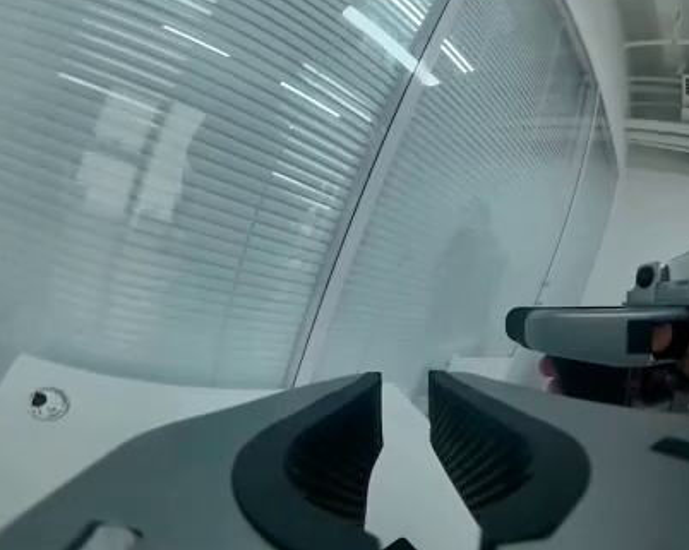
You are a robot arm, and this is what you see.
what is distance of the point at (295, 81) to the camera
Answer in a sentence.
From the lens, the point at (295, 81) is about 37 cm away.
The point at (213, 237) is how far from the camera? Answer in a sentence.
Looking through the camera, the point at (213, 237) is about 41 cm away.
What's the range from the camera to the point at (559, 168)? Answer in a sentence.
The z-distance from the camera to the point at (559, 168) is 79 cm.
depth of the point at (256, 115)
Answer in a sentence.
In this image, the depth of the point at (256, 115) is roughly 37 cm.
